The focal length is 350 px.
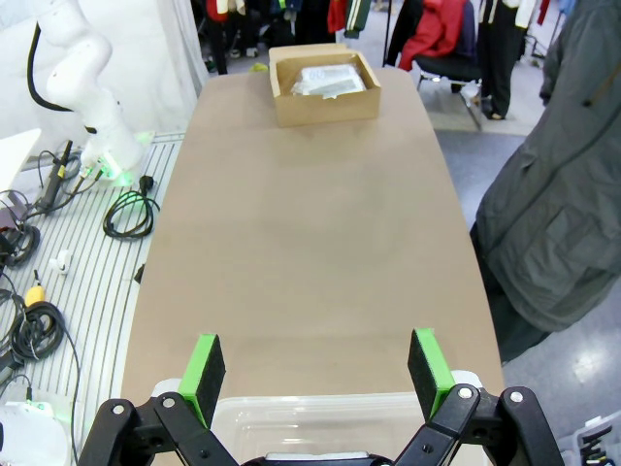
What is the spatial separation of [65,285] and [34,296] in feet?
0.305

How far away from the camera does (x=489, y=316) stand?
0.518 meters

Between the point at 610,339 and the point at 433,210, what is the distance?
1.581 meters

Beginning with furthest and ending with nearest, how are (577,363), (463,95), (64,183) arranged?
(463,95) → (577,363) → (64,183)

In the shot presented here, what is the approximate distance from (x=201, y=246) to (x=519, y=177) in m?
0.631

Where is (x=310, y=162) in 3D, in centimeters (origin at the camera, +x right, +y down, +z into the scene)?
(-0.3, -16.3, 72.6)

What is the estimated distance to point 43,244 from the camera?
0.806m

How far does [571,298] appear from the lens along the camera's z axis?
0.552 metres

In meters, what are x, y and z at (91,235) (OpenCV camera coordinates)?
(-0.583, -0.015, 0.815)

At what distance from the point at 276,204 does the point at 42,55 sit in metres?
1.983

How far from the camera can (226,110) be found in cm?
85.0

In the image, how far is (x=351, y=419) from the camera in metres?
0.437

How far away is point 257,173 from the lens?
2.346 ft

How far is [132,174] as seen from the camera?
3.018 feet

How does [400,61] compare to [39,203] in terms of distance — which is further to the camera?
[400,61]

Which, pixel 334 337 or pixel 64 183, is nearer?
pixel 334 337

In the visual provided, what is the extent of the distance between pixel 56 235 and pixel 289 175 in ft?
2.286

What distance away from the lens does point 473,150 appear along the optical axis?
204.8cm

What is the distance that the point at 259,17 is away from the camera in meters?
2.498

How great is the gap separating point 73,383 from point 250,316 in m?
0.457

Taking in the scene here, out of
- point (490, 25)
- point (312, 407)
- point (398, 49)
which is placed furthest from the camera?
point (398, 49)

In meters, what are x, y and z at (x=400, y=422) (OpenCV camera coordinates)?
(0.124, 0.254, 0.440)

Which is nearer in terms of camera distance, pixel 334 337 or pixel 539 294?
pixel 334 337
